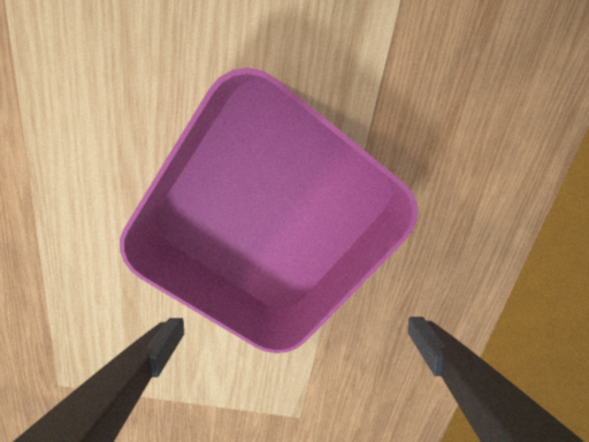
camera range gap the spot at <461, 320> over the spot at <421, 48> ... 8.5 centimeters
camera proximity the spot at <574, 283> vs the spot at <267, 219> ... the spot at <267, 219>
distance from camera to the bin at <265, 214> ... 27.7 centimeters
